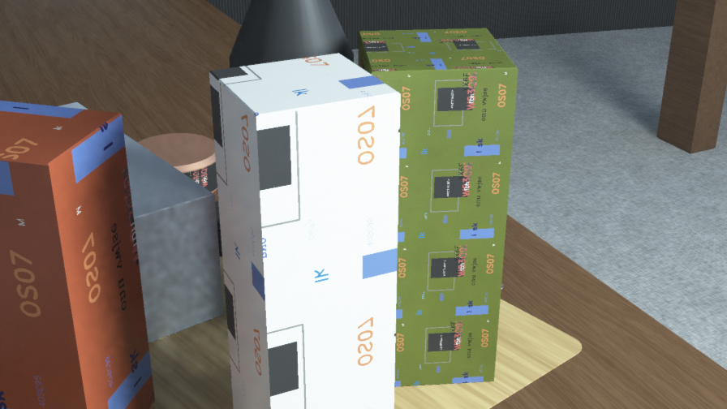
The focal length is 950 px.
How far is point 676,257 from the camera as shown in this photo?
81.49 inches

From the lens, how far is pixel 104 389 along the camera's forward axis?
508mm

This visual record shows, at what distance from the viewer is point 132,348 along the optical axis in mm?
535

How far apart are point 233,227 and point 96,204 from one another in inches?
2.76

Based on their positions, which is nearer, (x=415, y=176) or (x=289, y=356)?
(x=289, y=356)

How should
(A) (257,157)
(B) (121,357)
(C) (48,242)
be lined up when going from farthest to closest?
(B) (121,357)
(C) (48,242)
(A) (257,157)

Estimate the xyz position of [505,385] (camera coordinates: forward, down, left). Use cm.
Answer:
(58.8, 11.2, -8.8)

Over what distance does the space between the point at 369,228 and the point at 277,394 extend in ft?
0.318

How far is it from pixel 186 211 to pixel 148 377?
0.110 metres

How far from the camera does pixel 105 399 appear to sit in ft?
1.675

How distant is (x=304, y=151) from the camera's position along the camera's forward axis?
42.5 centimetres

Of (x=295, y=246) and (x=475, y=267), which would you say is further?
(x=475, y=267)

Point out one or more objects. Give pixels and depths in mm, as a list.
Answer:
- box (448,195): 531 mm

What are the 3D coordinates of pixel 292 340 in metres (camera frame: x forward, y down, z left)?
(0.465, 0.067, 0.035)

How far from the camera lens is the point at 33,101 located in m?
1.047

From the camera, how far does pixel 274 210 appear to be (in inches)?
16.94

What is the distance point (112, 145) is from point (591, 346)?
337 mm

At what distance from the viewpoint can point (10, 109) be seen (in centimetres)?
49.4
